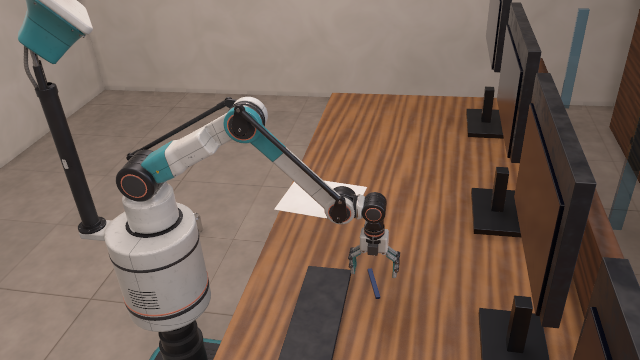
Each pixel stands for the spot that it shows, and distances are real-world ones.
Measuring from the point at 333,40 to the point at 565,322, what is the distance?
355.6 cm

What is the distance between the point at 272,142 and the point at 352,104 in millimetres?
1629

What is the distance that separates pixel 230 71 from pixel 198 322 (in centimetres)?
292.4

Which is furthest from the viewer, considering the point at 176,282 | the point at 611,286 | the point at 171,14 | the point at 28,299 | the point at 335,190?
the point at 171,14

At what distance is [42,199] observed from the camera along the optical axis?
12.432 feet

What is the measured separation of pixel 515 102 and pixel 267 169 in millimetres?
2546

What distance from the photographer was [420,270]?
186.2 centimetres

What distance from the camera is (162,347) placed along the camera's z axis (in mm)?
2036

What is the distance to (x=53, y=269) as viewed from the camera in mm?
3144

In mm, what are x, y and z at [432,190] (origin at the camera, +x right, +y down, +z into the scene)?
(470, 44, 2273)

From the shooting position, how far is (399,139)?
2.666 meters

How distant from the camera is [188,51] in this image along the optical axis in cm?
505.8

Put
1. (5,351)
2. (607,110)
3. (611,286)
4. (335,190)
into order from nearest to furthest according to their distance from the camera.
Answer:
(611,286)
(335,190)
(5,351)
(607,110)

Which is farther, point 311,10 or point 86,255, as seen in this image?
point 311,10

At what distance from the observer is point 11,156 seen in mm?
4300

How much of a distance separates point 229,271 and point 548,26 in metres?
3.165

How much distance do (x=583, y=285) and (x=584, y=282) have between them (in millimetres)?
14

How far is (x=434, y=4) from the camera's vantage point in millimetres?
4403

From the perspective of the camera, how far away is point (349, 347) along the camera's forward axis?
159.8cm

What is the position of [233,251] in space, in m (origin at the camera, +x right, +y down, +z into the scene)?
(-0.509, 0.421, 3.198)

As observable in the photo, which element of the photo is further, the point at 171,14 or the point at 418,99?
the point at 171,14

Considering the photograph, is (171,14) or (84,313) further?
(171,14)

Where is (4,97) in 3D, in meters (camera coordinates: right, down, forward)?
(-2.432, -0.636, 4.192)
